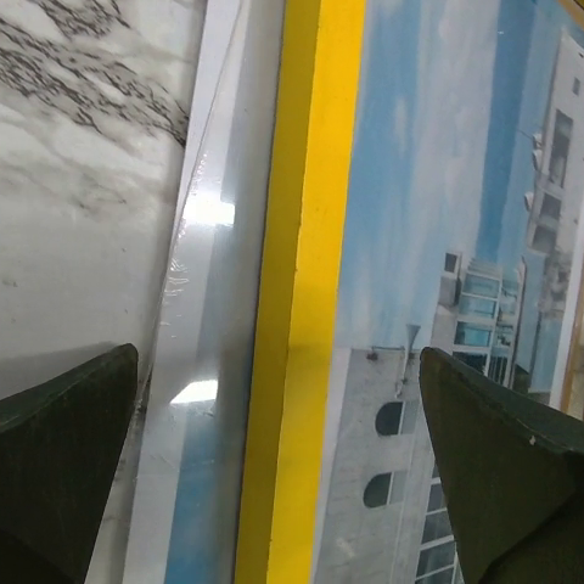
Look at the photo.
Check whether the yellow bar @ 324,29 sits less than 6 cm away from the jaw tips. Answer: No
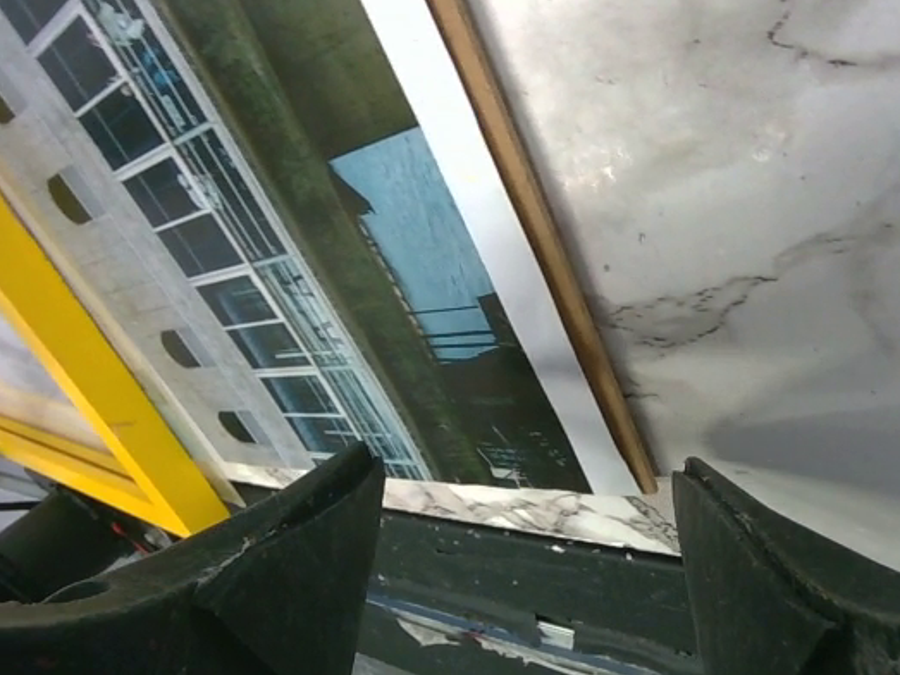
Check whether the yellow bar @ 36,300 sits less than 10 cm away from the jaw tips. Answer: No
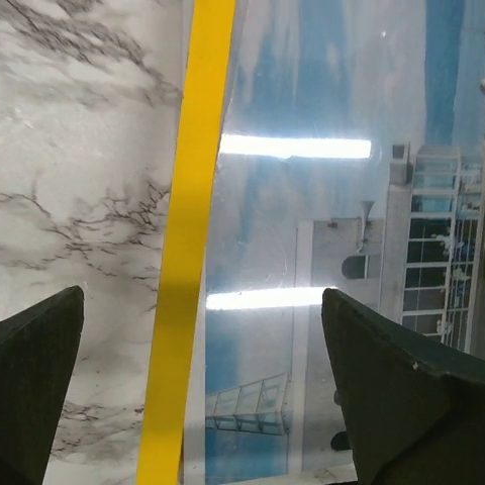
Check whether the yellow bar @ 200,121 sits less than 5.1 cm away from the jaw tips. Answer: No
